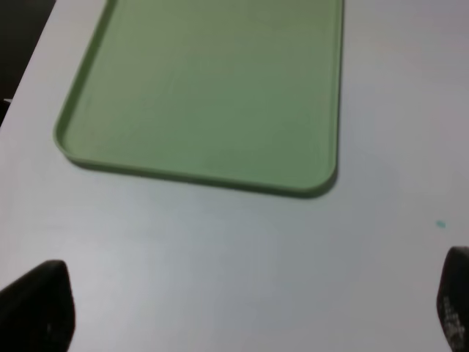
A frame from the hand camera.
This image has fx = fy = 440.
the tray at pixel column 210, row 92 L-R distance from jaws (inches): 1 to the left
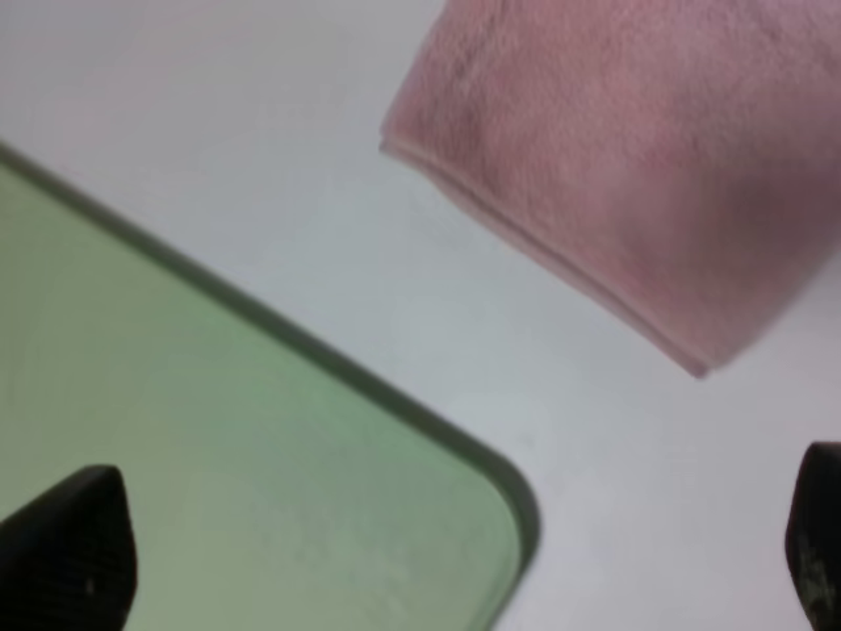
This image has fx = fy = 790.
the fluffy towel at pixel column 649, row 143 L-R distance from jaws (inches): 3 to the right
